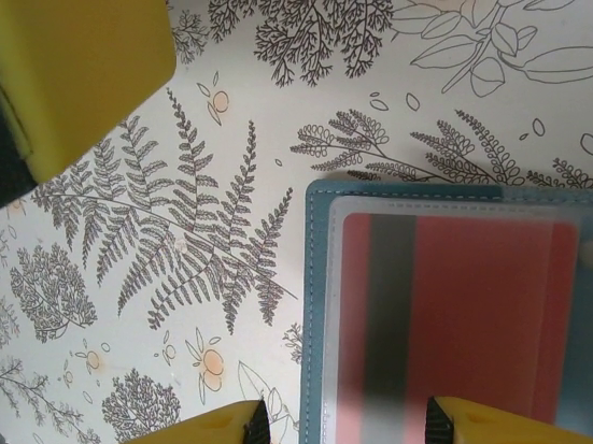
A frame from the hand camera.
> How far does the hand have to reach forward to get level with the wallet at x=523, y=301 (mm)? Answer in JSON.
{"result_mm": 19}
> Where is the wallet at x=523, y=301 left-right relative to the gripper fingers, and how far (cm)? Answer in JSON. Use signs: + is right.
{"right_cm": 4.3}
